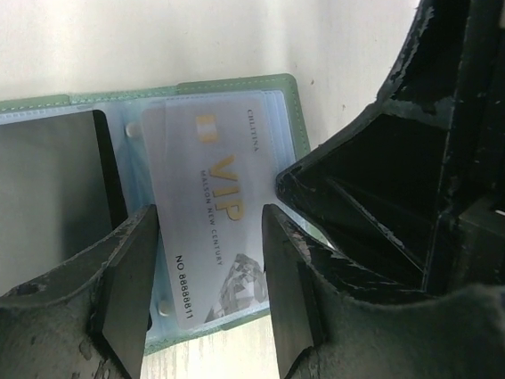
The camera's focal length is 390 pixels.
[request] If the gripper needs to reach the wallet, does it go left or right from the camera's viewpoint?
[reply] left
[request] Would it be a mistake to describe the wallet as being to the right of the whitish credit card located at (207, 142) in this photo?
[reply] yes
